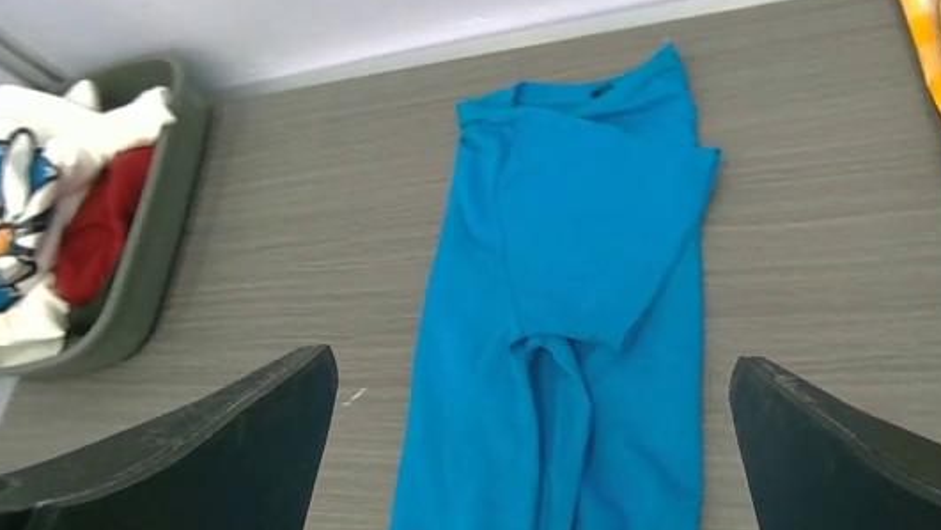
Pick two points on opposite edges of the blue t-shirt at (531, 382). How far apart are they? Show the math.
Real span ~ 21.1 cm
Opposite edges: (414, 367), (702, 405)
Span in the image = sqrt((702 - 414)**2 + (405 - 367)**2) = 290 px
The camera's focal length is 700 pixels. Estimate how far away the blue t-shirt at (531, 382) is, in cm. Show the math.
Depth = focal length * real span / span in the image = 700 * 21.1 / 290 = 50.9 cm
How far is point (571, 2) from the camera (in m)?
0.618
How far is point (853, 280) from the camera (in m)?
0.442
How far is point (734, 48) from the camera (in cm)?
54.6
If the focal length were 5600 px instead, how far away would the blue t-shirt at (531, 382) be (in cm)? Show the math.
Depth = focal length * real span / span in the image = 5600 * 21.1 / 290 = 407.4 cm
